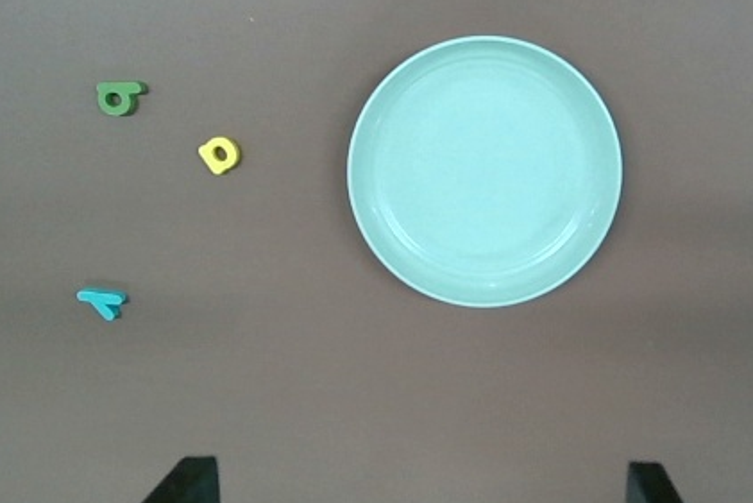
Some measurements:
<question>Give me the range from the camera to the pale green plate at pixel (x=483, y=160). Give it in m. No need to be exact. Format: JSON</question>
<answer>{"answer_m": 0.52}</answer>
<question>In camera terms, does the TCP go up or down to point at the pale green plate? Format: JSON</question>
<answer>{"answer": "up"}</answer>
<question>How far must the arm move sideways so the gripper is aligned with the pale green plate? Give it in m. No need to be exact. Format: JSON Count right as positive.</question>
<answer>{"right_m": 0.02}</answer>
